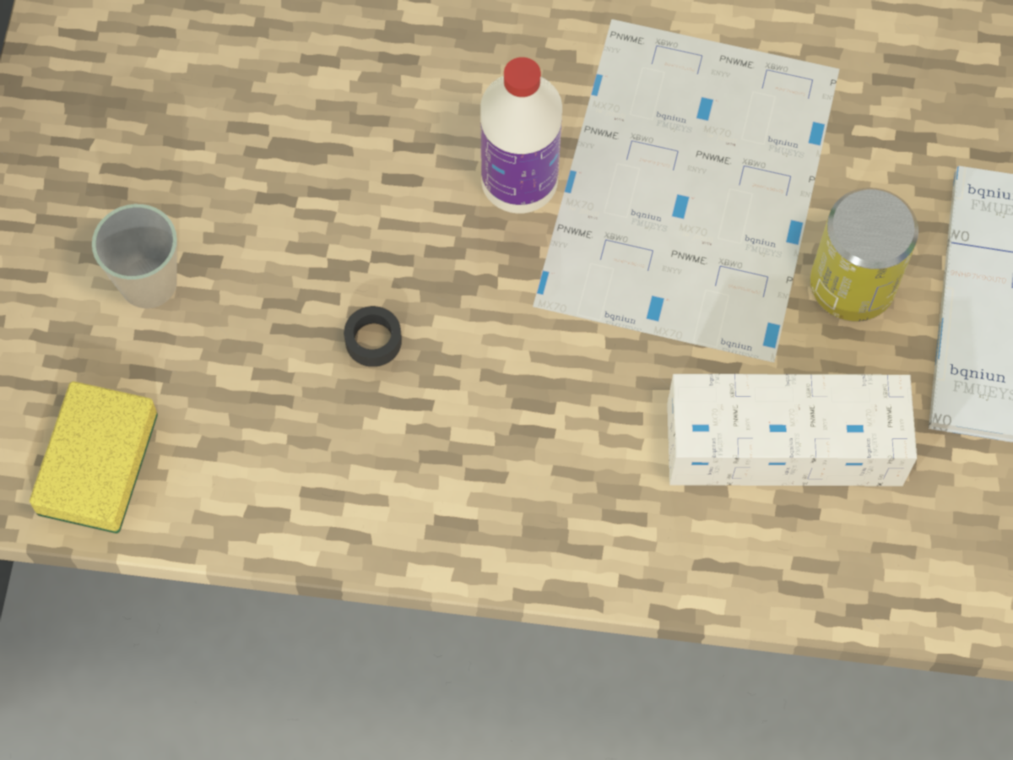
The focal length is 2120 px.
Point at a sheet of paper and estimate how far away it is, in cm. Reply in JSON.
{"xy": [689, 191], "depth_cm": 185.1}
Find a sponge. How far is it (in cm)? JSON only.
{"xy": [94, 457], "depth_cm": 171.5}
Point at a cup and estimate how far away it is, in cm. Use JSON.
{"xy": [138, 253], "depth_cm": 180.9}
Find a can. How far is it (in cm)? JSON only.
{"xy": [864, 253], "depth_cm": 170.5}
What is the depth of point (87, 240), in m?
1.828
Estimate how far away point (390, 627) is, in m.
2.333
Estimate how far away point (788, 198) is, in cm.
184.8
